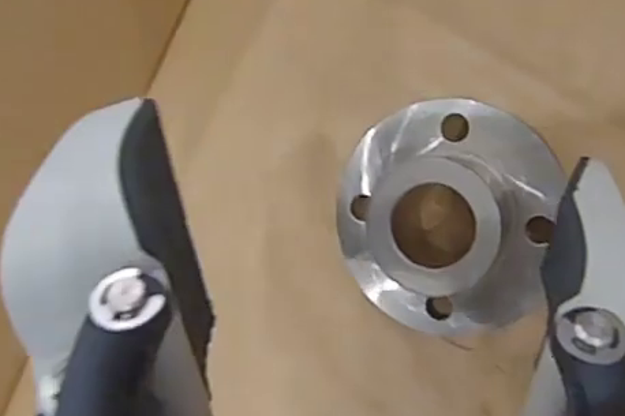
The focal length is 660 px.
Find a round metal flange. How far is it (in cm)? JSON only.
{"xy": [445, 221], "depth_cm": 14.3}
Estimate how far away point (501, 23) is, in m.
0.152
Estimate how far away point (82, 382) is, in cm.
7.5
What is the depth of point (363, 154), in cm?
16.1
